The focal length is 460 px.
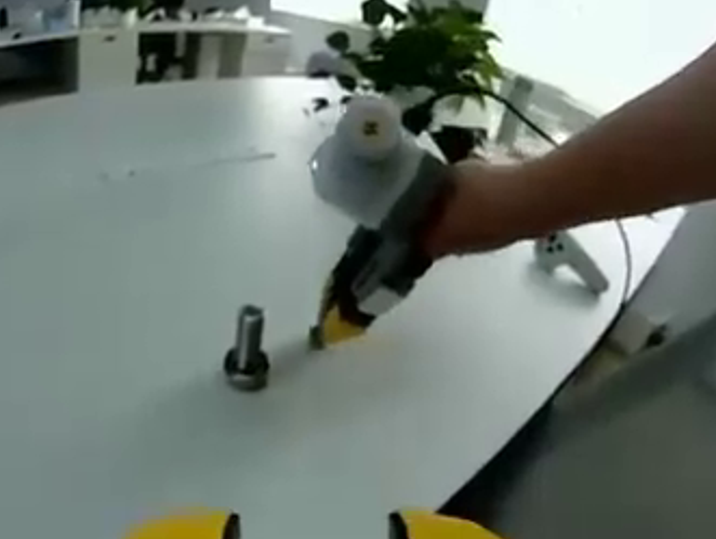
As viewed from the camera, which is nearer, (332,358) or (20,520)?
(20,520)

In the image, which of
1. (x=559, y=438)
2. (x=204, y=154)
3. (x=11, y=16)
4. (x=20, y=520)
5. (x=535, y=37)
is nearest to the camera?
(x=20, y=520)

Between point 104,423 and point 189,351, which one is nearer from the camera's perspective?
point 104,423

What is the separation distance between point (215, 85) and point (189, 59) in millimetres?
3035

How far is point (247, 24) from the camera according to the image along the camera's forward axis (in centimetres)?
329.5

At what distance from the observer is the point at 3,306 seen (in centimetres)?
33.7

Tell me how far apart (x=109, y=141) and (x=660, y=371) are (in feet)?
2.767

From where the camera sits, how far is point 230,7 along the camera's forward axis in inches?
173.38

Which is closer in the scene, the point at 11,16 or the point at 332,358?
the point at 332,358

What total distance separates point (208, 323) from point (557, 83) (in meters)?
2.792

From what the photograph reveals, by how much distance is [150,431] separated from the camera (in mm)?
285

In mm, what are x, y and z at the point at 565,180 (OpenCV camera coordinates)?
(130, -57, 263)

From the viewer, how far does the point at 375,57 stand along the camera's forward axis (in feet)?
3.325

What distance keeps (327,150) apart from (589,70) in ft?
9.030

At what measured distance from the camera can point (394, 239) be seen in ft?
0.995

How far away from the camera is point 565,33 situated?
7.676 ft

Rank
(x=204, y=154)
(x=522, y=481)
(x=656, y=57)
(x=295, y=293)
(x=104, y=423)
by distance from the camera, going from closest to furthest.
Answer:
1. (x=104, y=423)
2. (x=522, y=481)
3. (x=295, y=293)
4. (x=204, y=154)
5. (x=656, y=57)

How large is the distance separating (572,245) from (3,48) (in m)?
5.358

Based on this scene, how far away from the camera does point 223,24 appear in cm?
305.2

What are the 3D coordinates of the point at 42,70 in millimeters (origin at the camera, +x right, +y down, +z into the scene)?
(-3308, -2274, 3763)

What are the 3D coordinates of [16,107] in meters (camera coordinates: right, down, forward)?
(-0.801, -0.418, 0.828)

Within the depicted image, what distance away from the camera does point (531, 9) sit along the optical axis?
2.412 meters

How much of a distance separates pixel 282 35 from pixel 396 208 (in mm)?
3591
